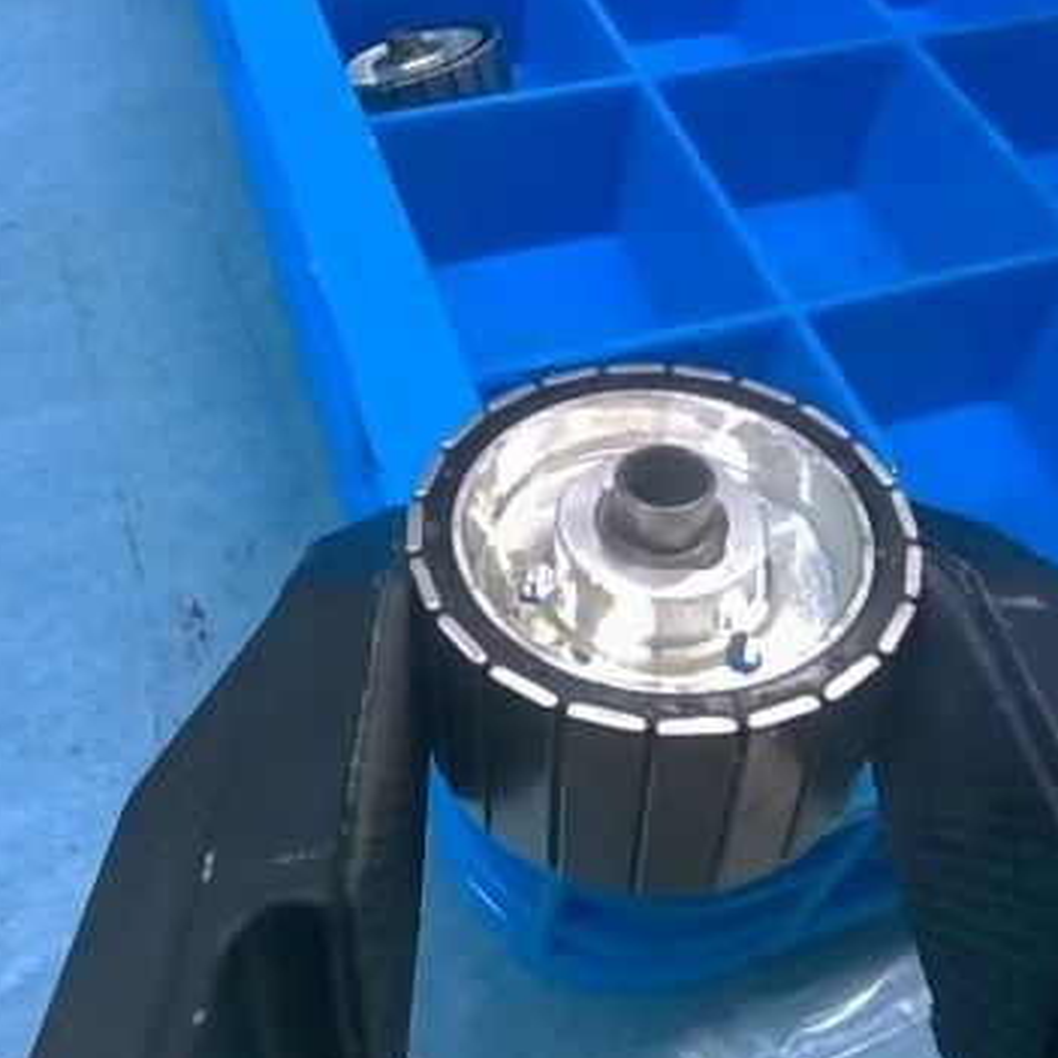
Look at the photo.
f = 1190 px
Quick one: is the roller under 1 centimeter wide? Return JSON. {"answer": false}
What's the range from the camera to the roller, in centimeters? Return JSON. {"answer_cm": 8.0}
